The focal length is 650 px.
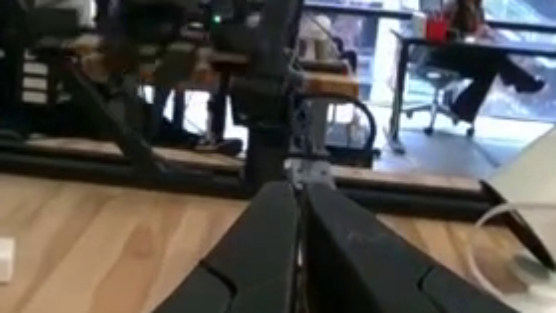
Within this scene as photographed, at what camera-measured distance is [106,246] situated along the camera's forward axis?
62.0cm

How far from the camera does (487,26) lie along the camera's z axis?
4.09m

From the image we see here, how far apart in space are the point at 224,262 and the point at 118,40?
45.4cm

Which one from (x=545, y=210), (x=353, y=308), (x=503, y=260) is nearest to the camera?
(x=353, y=308)

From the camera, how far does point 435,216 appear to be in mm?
785

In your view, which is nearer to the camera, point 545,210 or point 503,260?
point 545,210

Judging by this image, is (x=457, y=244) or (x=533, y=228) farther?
(x=457, y=244)

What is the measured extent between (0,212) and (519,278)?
526mm

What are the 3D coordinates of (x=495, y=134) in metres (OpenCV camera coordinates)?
(1.364, -0.146, 4.141)

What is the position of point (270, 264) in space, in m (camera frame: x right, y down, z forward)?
(-0.001, 0.012, 0.075)

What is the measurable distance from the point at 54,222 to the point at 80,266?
105 mm

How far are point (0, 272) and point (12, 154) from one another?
1.030 feet

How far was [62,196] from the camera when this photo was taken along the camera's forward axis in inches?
28.93

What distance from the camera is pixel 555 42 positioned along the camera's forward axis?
410.4 centimetres

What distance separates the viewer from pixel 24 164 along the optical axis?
0.79 meters

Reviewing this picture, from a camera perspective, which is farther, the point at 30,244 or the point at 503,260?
the point at 503,260

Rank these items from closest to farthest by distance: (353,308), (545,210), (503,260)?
1. (353,308)
2. (545,210)
3. (503,260)

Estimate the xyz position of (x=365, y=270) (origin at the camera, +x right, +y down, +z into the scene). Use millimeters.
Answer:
(10, 13, 74)

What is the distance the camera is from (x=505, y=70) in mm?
3989

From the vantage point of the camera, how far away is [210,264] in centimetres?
7.6

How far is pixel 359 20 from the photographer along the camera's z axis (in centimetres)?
413.1

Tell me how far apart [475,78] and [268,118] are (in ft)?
11.36

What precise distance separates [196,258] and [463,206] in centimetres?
34.6
